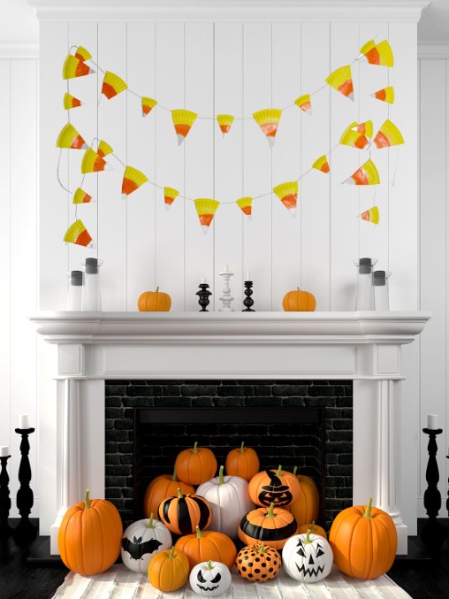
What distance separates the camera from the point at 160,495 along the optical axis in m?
2.67

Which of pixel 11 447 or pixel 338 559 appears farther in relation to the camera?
pixel 11 447

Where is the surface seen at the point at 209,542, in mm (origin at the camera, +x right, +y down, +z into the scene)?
(-65, 1025, 2322)

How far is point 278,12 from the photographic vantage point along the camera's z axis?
2828 millimetres

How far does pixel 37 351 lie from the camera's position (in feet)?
9.37

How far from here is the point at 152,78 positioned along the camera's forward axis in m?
2.86

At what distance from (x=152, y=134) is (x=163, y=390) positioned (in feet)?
4.25

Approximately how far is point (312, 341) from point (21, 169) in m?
1.94

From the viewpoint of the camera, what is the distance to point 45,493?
2802mm

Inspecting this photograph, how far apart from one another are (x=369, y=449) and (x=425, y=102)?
198cm

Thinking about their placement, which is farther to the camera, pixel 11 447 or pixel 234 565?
pixel 11 447

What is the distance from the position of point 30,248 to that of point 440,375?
247 centimetres

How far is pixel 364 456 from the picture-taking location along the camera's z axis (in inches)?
104

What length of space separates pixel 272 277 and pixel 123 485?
1.26 meters

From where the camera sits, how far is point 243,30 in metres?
2.85

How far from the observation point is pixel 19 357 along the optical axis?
10.5ft

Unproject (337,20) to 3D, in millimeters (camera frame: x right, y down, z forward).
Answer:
(573, -1416, 2844)

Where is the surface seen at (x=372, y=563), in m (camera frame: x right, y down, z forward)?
(0.62, 1.10, 2.29)

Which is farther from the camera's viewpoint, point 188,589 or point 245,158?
point 245,158

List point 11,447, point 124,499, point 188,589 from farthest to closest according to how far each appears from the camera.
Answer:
point 11,447 > point 124,499 > point 188,589

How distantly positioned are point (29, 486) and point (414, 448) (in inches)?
82.6

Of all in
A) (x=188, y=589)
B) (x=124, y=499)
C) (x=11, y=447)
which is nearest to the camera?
(x=188, y=589)

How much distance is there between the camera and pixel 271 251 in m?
2.84
